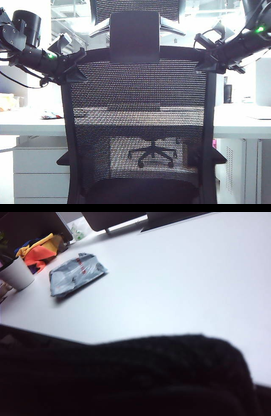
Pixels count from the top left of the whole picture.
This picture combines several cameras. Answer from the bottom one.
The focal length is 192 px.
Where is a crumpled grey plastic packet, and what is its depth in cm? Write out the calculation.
Location: (77, 273)
Edges: (50, 287), (97, 260)
Size in pixels = √((97 − 50)² + (287 − 260)²) = 54 px
True size ≈ 21.5 cm
Depth = focal length × true size ÷ size in pixels = 192 × 21.5 ÷ 54 = 76.4 cm
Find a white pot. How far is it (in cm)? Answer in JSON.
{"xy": [17, 273], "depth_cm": 108.1}
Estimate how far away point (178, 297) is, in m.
0.429
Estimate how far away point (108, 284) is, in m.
0.634
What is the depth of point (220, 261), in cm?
45.2
